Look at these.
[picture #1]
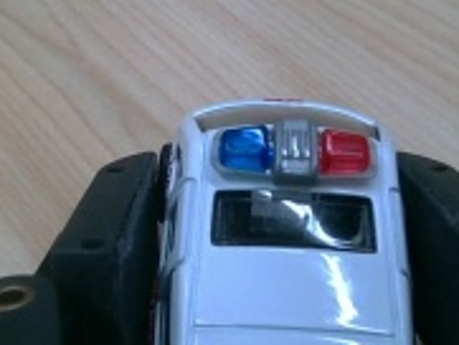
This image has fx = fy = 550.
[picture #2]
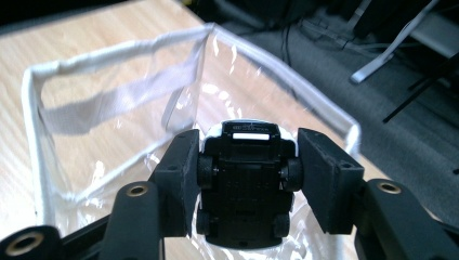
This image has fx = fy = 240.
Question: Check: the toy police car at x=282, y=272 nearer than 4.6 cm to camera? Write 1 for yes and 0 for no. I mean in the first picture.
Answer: 0

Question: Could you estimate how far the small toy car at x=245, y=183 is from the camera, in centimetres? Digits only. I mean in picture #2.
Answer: 9

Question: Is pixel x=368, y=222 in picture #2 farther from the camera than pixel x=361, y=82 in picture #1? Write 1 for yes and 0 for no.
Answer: 0

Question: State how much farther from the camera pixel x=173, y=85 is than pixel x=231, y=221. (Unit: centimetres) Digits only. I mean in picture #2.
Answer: 15

